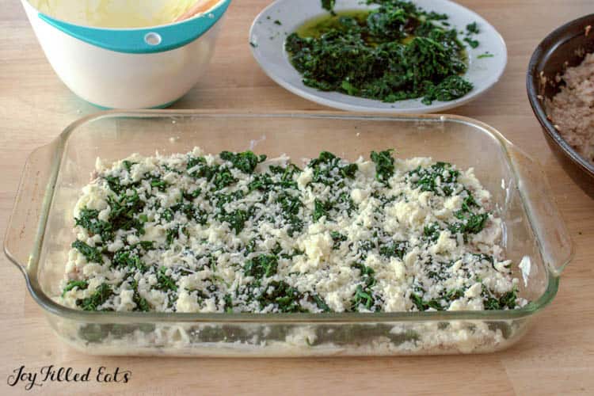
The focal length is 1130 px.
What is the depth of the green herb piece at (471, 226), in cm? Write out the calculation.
Edges: (450, 231), (489, 212)
Actual size ≈ 3.5 cm
Size in pixels = √((489 − 450)² + (231 − 212)²) = 43 px
Depth = focal length × actual size ÷ size in pixels = 1130 × 3.5 ÷ 43 = 92.0 cm
